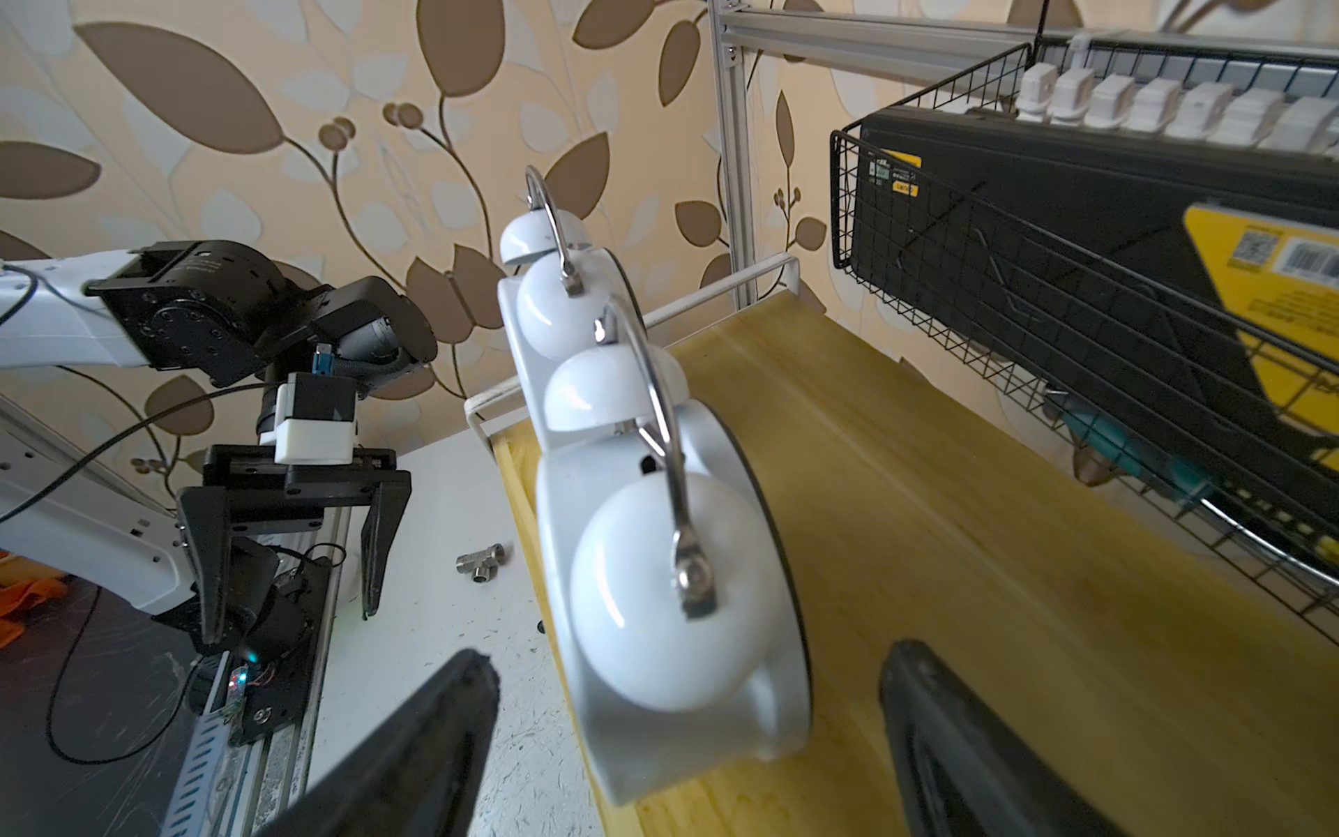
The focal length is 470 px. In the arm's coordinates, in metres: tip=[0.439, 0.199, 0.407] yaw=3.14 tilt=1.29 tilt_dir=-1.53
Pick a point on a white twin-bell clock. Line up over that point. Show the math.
White twin-bell clock: at (667, 579)
Where the gripper would land: (683, 677)
Offset right in the picture ≈ 0.001 m
Offset up in the picture ≈ 0.006 m
Picture right, in the arm's axes = (cos(yaw), sin(yaw)) = (cos(3.14), sin(3.14)) = (-1.000, 0.002)
Picture up, in the arm's axes = (-sin(yaw), cos(yaw)) = (-0.002, -1.000)
Move = offset right · picture right + offset up · picture up = 0.001 · (-1.000, 0.002) + 0.006 · (-0.002, -1.000) = (-0.001, -0.006) m
Goal = tip + move = (0.439, 0.199) + (-0.001, -0.006) = (0.438, 0.193) m
Distance to move = √((-0.001)² + (-0.006)²) = 0.006 m
Lined up to begin with (within 0.02 m)? 0.006 < 0.02, so yes
